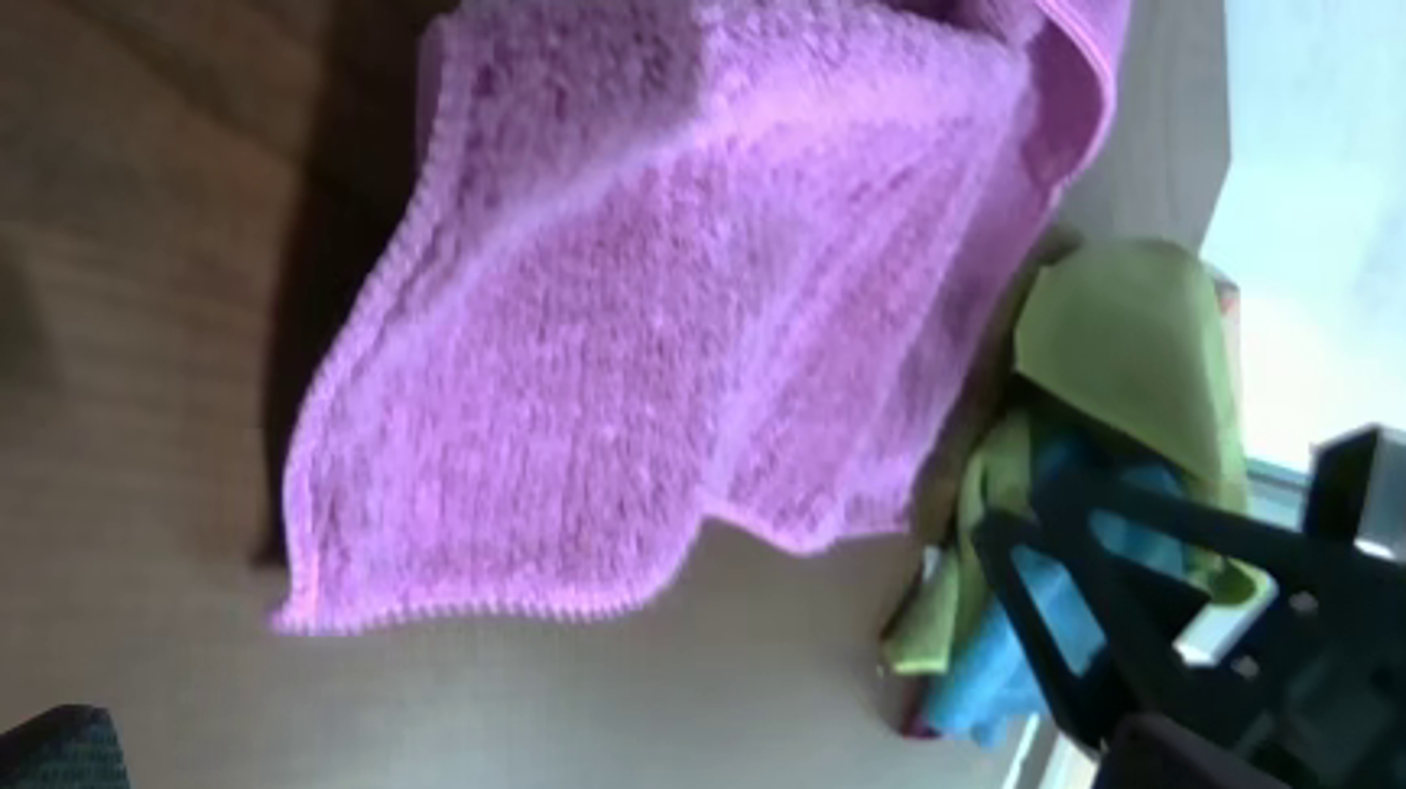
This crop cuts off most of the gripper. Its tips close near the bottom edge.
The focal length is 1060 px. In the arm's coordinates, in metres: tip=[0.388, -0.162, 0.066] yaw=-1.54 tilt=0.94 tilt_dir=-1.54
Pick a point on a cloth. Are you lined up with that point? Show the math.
Cloth: at (738, 95)
Spot straight below the gripper: (110, 493)
Gap right in the image ≈ 0.085 m
Gap up in the image ≈ 0.042 m
Image right, in the arm's axes = (cos(yaw), sin(yaw)) = (cos(-1.54), sin(-1.54)) = (0.031, -1.000)
Image up, in the arm's axes = (-sin(yaw), cos(yaw)) = (1.000, 0.031)
Move = gap right · image right + gap up · image up = 0.085 · (0.031, -1.000) + 0.042 · (1.000, 0.031) = (0.045, -0.084) m
Target = tip + move = (0.388, -0.162) + (0.045, -0.084) = (0.433, -0.246) m
Length of the move = √(0.045² + (-0.084)²) = 0.095 m
Lined up (within 0.02 m)? 0.095 ≥ 0.02, so no
